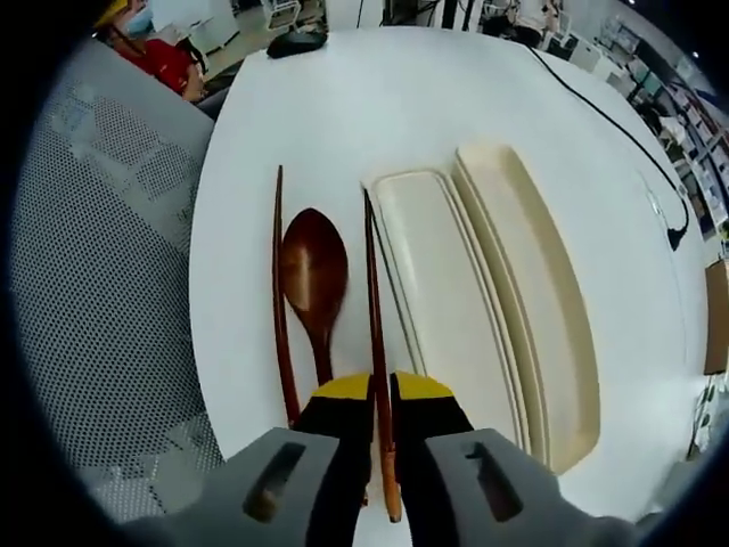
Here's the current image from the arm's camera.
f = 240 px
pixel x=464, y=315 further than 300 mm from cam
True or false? False
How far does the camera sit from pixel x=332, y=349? 128 mm.
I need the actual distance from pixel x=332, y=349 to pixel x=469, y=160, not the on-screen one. ~156 mm
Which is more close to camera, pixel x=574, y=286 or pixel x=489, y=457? That would be pixel x=489, y=457.
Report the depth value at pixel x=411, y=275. Maybe 140 mm.
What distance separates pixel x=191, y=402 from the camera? I'd say 122 mm.
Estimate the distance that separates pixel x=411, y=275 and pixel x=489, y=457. That's roughly 106 mm.
